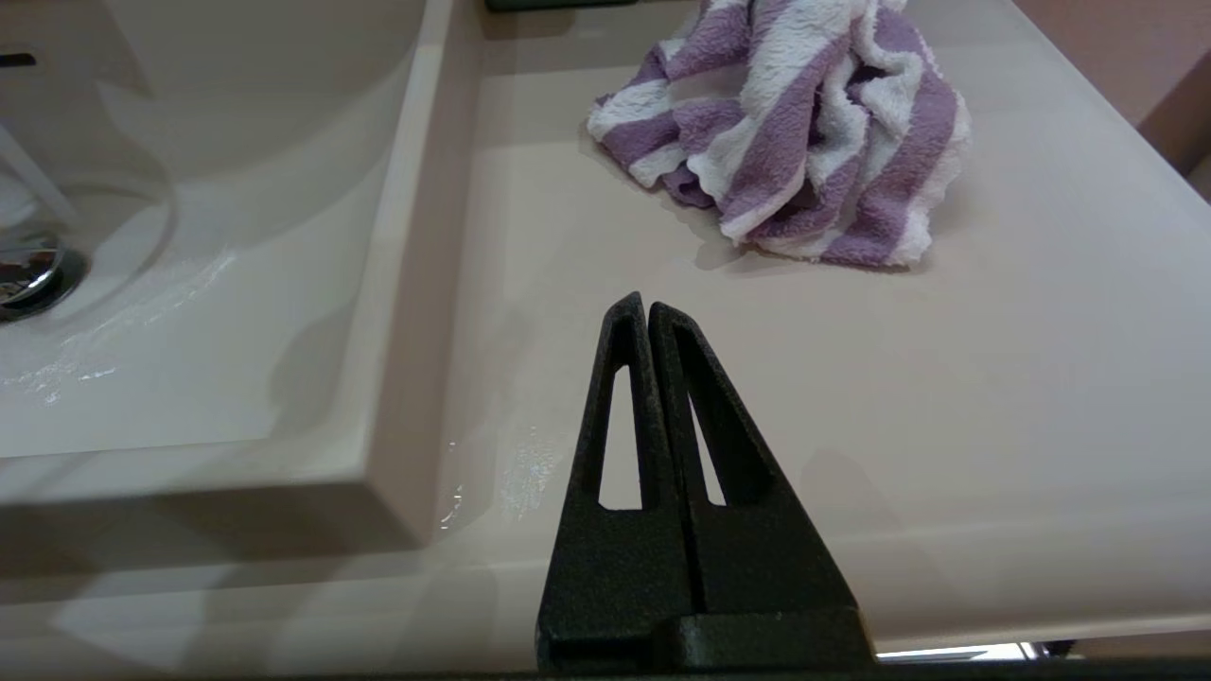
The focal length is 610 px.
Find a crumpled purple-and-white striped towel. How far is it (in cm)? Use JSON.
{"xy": [804, 124], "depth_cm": 23.8}
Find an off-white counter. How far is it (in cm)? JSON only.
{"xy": [993, 359], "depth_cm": 23.7}
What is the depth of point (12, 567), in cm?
21.0
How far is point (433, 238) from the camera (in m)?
0.26
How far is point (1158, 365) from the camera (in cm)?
23.0
